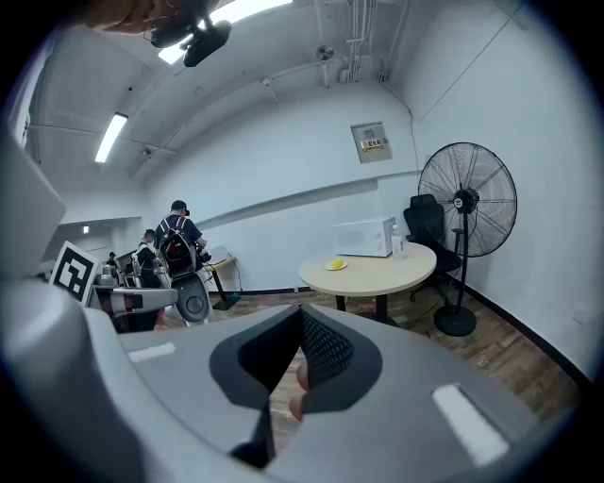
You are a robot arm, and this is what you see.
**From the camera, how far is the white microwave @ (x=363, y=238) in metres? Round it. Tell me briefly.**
I'd estimate 1.0 m.

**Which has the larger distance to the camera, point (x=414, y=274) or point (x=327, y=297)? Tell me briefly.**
I'd go with point (x=327, y=297).

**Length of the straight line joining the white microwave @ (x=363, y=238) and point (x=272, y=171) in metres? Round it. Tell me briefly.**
Roughly 1.6 m.

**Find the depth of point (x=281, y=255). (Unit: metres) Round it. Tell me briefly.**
2.2 m from the camera.

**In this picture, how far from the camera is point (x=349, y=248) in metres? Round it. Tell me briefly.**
I'd estimate 1.1 m.

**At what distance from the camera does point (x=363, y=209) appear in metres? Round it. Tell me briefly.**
1.9 m.

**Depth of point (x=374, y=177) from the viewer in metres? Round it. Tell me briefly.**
That's 1.7 m.

